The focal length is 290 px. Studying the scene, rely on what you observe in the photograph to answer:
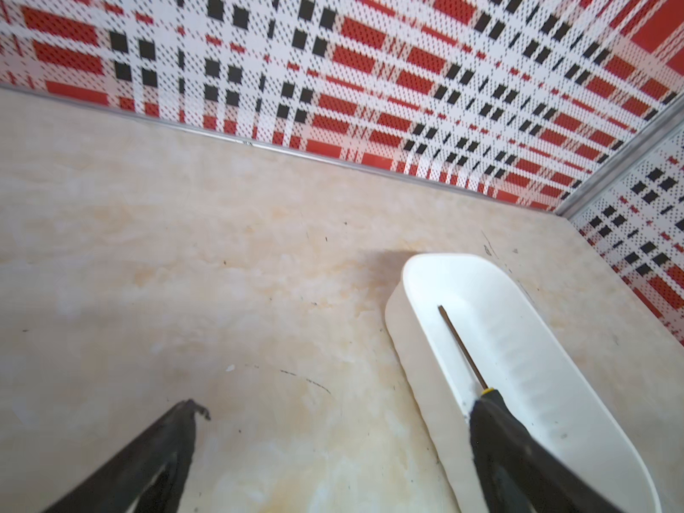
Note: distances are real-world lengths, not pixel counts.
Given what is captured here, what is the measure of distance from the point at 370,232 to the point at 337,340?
17.5cm

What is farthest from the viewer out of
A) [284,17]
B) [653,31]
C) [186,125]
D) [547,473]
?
[653,31]

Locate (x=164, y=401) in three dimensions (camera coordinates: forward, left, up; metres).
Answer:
(0.200, 0.127, -0.096)

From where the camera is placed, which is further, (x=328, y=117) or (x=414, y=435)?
(x=328, y=117)

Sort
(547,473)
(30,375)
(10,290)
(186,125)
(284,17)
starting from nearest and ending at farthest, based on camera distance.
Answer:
(547,473) → (30,375) → (10,290) → (284,17) → (186,125)

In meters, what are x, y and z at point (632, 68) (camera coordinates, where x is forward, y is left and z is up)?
(0.524, -0.512, 0.312)

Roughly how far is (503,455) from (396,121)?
519 millimetres

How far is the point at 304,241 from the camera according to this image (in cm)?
34.9

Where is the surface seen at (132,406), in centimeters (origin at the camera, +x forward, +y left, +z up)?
(19.1, 14.4, -9.6)

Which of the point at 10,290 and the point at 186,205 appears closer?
the point at 10,290

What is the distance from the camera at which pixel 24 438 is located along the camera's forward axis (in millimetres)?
164

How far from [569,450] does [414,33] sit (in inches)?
19.86

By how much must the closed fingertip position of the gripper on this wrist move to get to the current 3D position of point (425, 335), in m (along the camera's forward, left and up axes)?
(0.148, -0.074, -0.011)

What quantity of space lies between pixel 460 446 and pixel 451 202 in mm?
445

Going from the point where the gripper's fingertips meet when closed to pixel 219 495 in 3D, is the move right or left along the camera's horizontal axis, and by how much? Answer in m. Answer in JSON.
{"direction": "left", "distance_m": 0.073}

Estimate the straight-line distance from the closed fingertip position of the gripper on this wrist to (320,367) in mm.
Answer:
171

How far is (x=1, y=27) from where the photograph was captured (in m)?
0.309

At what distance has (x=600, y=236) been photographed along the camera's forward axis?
715 mm

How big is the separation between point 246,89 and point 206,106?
66 millimetres

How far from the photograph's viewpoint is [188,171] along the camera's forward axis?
353 mm

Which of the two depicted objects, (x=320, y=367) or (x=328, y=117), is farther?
(x=328, y=117)

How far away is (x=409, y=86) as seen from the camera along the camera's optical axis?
1.562ft

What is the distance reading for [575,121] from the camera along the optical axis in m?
0.585

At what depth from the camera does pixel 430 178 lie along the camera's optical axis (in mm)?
607

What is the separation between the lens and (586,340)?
0.439 meters

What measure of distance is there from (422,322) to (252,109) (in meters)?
0.396

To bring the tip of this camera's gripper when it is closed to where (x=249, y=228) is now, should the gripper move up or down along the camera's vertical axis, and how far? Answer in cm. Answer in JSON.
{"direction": "up", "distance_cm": 8.0}
